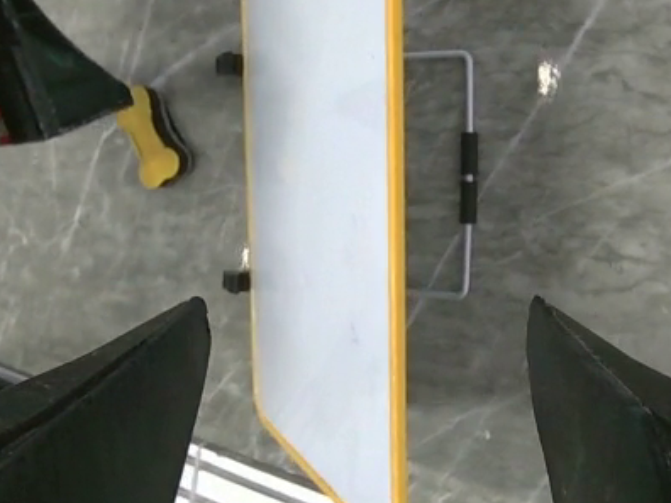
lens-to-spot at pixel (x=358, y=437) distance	12.1 inches
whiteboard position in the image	(x=324, y=173)
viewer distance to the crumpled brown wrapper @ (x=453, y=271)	not in view
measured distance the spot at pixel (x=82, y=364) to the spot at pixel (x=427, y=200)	13.0 inches
